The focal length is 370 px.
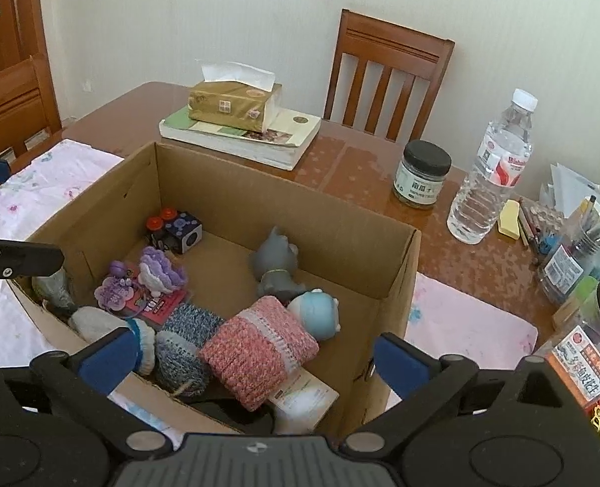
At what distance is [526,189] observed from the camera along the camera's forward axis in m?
1.210

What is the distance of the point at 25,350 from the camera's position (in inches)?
10.77

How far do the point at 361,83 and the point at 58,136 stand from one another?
96.4cm

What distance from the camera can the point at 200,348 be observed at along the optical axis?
10.94 inches

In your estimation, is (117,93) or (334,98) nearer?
(334,98)

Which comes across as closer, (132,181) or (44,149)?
(132,181)

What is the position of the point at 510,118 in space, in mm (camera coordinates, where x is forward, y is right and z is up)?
(377, 257, 147)

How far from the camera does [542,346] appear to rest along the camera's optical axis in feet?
1.110

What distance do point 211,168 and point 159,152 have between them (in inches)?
2.57

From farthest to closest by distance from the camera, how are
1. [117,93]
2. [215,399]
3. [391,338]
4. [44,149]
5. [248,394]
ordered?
1. [117,93]
2. [44,149]
3. [215,399]
4. [248,394]
5. [391,338]

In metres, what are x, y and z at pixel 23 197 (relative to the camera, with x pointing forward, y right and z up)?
(0.410, -0.381, 0.067)

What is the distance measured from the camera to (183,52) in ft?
4.517

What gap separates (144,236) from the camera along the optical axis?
403mm

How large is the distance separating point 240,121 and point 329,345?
372 millimetres

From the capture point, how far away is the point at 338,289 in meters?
0.389

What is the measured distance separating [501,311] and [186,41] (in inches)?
59.01

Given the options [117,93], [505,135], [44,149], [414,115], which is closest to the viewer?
[505,135]

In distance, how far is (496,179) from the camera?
0.410 meters

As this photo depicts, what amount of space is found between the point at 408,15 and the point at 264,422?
48.18 inches

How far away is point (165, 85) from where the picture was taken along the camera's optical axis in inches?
28.46

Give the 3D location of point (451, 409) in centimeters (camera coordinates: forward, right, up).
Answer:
(7.3, 3.5, -3.7)

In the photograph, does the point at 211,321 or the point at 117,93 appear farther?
the point at 117,93

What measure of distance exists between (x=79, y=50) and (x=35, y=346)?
6.269 ft
